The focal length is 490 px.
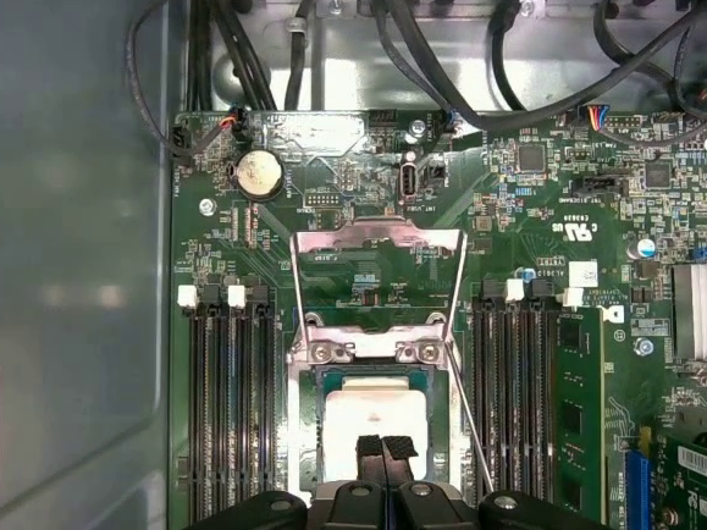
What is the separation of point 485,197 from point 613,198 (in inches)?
2.32

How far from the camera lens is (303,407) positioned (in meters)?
0.210

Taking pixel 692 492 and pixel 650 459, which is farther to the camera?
pixel 650 459

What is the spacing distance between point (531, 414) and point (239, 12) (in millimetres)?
235

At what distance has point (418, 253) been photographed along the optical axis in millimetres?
216

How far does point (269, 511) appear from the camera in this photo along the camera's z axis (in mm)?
98

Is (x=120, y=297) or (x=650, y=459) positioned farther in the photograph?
(x=650, y=459)

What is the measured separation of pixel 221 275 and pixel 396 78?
4.94 inches

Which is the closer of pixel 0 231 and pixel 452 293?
pixel 0 231

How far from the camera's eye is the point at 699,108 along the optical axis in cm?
21.9

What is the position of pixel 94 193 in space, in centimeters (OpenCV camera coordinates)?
(-8.4, -2.3, 15.7)

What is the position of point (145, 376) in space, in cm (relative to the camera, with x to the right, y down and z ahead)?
(-8.4, 4.5, 19.4)

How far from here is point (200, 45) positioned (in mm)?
237

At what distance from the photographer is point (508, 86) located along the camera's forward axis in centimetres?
22.5

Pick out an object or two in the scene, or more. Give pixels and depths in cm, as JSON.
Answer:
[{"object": "seated memory stick", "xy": [574, 414], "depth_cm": 19.4}, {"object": "thin locking lever", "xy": [470, 421], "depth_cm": 20.7}, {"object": "cpu cover", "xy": [381, 233], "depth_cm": 21.5}]

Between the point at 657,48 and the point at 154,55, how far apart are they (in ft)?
0.699

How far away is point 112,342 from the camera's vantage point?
0.169 meters

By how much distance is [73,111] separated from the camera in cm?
14.4
